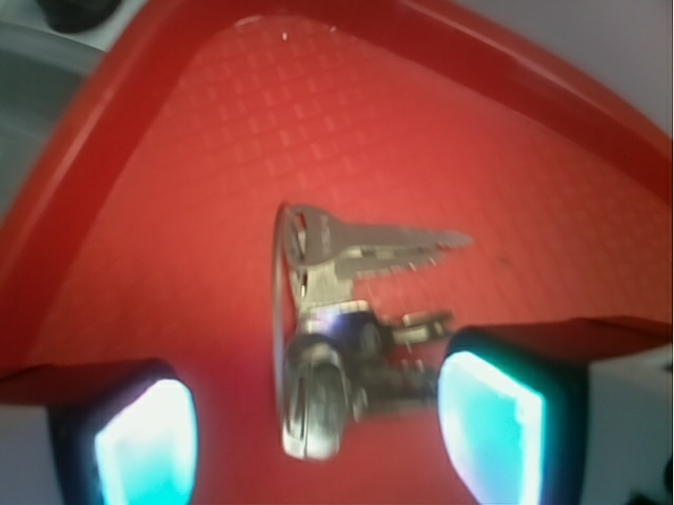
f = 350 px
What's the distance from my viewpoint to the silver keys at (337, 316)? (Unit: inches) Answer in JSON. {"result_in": 4.1}
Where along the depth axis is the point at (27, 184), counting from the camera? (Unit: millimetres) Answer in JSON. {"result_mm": 89}
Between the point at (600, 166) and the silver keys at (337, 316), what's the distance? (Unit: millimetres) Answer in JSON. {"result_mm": 120}
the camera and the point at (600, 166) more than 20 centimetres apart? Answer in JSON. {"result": false}
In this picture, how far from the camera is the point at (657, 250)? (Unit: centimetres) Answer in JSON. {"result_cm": 12.5}
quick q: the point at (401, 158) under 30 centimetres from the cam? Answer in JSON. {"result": true}
